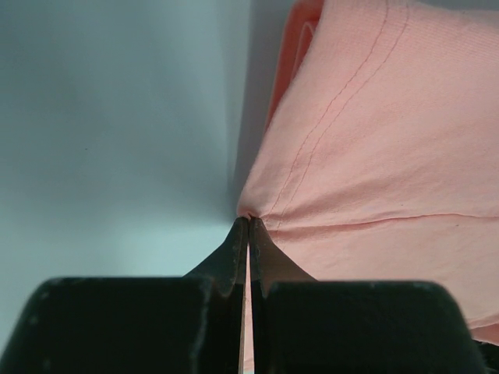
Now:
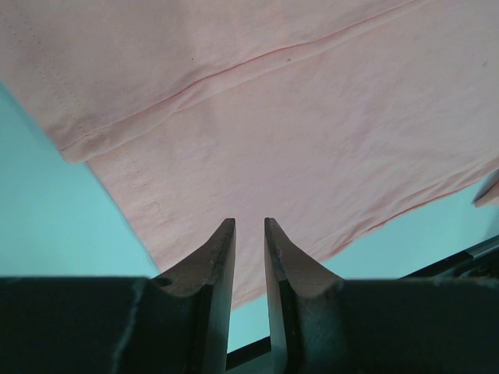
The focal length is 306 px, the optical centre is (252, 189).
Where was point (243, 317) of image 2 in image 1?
hidden
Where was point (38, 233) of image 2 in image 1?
hidden
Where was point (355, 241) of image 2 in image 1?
hidden
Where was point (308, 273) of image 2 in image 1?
on the gripper
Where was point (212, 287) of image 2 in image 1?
on the gripper
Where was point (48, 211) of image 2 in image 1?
hidden
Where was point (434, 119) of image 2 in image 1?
out of view
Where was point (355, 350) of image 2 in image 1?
on the gripper
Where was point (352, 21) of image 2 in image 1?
out of view
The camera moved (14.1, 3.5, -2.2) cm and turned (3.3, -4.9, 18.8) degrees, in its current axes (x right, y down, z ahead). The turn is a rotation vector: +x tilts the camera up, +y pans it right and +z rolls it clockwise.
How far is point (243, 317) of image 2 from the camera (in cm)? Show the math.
In image 1: hidden, so can't triangulate
Depth ≈ 33.2 cm
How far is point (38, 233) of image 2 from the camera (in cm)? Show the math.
In image 1: hidden, so can't triangulate
Depth ≈ 19.6 cm
